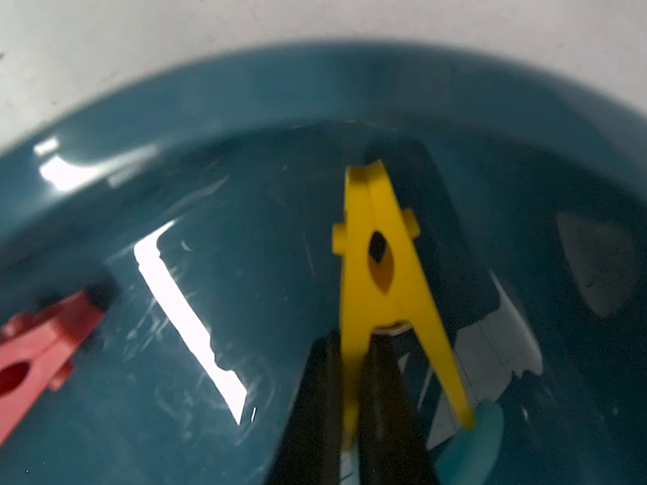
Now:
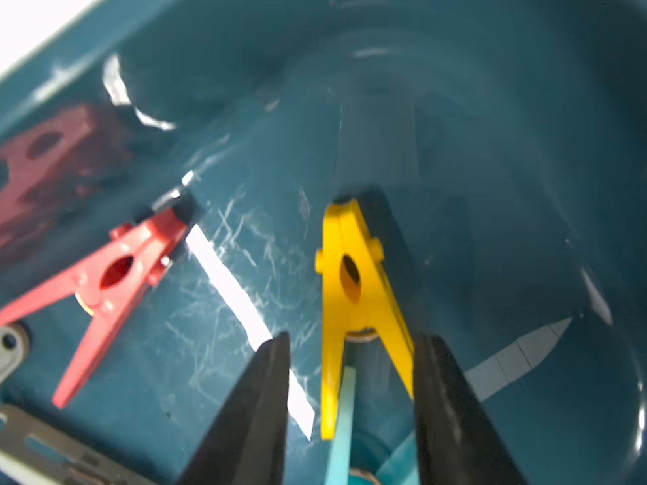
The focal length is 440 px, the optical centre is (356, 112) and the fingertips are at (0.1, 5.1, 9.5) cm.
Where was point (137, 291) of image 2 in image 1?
[35, 398]
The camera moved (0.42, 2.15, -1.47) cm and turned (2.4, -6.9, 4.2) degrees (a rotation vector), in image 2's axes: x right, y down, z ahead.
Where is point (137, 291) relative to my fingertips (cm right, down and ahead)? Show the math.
Same point in image 1: (35, 398)
Lens distortion: small
With the camera's turn undone = (35, 398) rotated by (-2.4, 6.9, -4.2) degrees = (123, 423)
Parallax in y = 423 - 291 = 132 px
Pixels from centre = 423 - 112 = 311 px
Depth = (focal length * move down - pixels from centre * move ahead) / parallax = (440 * 2.15 - 311 * (-1.47)) / 132 = (946 - (-457.17)) / 132 = 1403.17 / 132 = 10.6 cm
Right of the camera: about -5.3 cm
Down from the camera: about 4.0 cm
Offset = (right, down, depth) - fingertips = (-5.3, 4.0, 10.6) - (0.1, 5.1, 9.5) = (-5.4, -1.1, 1.1) cm
Would the fingertips close on that exact spot? no
